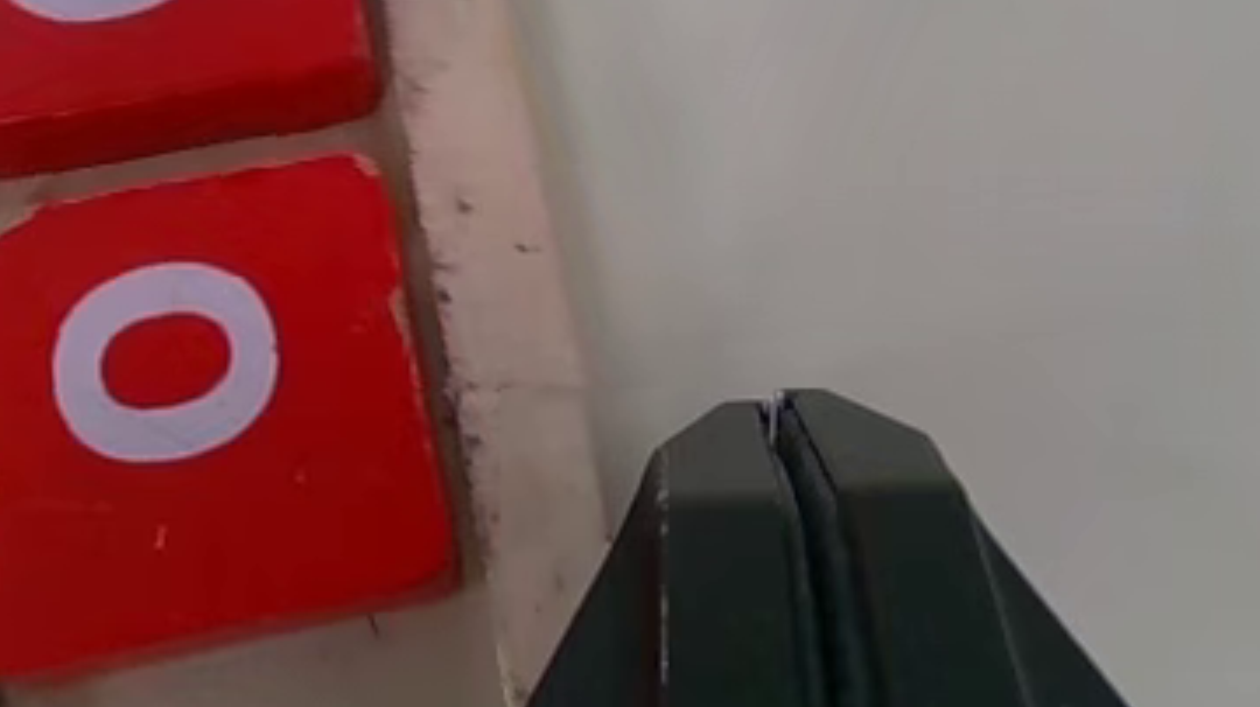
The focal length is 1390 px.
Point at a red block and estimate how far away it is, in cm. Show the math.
Pixel: (176, 383)
Edges: (125, 195), (210, 638)
Size in the image = √((210 − 125)² + (638 − 195)²) = 451 px
Physical size ≈ 3.2 cm
Depth = focal length × physical size ÷ size in the image = 1390 × 3.2 ÷ 451 = 9.9 cm
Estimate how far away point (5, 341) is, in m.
0.093
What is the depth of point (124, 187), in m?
0.103
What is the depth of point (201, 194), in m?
0.098
